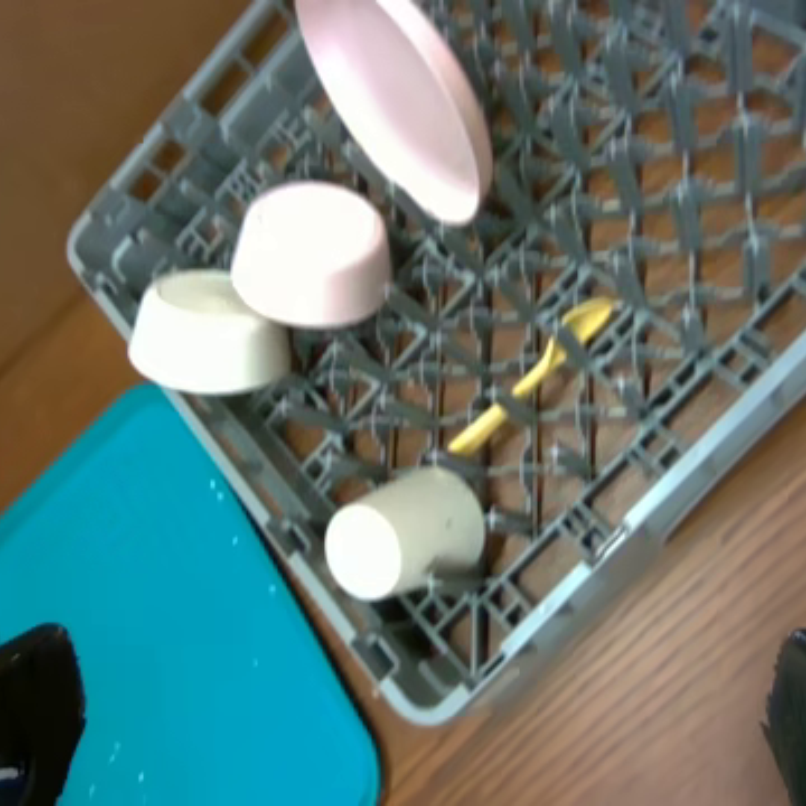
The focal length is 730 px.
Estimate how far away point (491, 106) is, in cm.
56.8
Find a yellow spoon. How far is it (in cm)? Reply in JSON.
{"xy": [592, 314], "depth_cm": 48.8}
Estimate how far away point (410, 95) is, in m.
0.50
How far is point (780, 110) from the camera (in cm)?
47.9
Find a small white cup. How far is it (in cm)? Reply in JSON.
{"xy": [401, 536], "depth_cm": 42.4}
